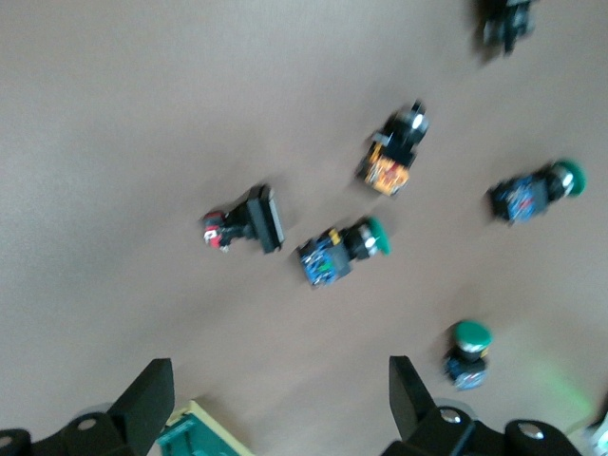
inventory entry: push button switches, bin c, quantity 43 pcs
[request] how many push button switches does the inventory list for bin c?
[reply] 43 pcs
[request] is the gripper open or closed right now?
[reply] it's open, with a wide gap between the two fingers.
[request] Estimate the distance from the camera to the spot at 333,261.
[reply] 32.2 centimeters.
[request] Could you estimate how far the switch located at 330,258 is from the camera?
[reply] 32.1 centimeters.
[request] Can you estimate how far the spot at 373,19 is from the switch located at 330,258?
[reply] 19.5 centimeters.
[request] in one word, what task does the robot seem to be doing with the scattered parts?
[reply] sorting
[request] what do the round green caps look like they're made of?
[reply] probably plastic
